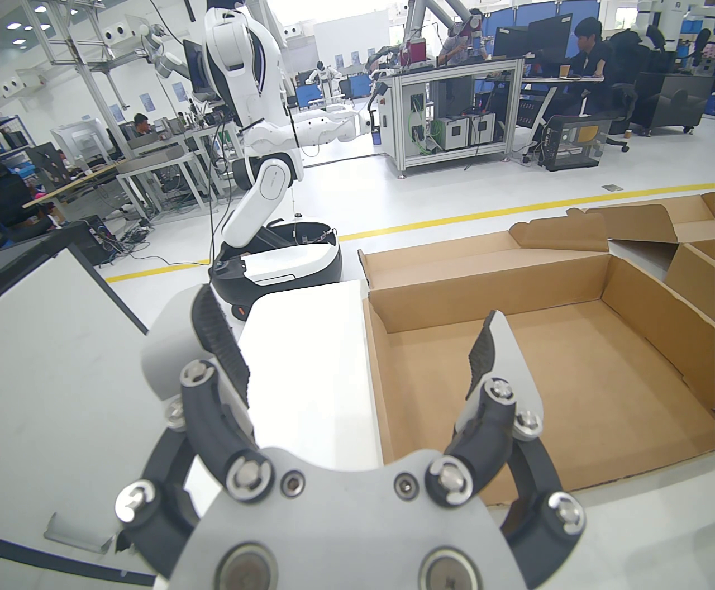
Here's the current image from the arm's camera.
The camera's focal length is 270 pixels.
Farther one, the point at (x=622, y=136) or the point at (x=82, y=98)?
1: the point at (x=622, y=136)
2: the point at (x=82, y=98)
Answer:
2
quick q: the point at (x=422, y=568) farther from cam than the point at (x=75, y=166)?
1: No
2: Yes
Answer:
1
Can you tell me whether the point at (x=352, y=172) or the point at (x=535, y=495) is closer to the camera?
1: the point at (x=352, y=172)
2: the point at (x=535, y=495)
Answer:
2
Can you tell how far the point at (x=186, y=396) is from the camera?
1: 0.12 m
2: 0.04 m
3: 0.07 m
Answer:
3
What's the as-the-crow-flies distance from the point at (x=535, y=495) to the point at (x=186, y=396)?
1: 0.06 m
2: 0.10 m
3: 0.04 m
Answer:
2
